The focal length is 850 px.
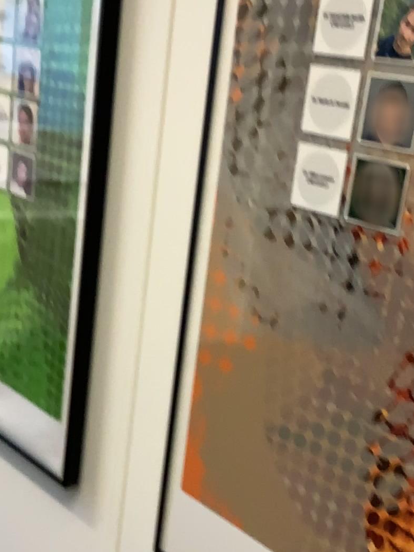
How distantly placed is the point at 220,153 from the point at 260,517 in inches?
19.0

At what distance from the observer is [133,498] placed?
1347mm

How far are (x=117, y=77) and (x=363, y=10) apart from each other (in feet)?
1.54

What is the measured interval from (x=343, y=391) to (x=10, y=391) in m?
0.77

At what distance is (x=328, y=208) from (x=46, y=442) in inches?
30.0

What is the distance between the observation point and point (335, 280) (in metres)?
0.99

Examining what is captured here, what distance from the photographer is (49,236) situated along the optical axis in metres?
1.42

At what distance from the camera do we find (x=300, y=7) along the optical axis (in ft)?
3.23

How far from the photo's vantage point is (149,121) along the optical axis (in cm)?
123

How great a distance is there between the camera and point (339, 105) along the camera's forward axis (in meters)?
0.96

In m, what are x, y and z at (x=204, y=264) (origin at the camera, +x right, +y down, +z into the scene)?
(0.00, -0.02, 1.15)

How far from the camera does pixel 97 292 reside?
1.37 m

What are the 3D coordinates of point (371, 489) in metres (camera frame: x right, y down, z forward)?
(0.19, 0.25, 0.97)

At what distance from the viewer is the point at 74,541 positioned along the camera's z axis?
4.92ft

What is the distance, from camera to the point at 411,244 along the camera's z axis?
91 centimetres

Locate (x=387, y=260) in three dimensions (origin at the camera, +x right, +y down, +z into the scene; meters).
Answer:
(0.20, -0.02, 0.93)

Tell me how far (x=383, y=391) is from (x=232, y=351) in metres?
0.24
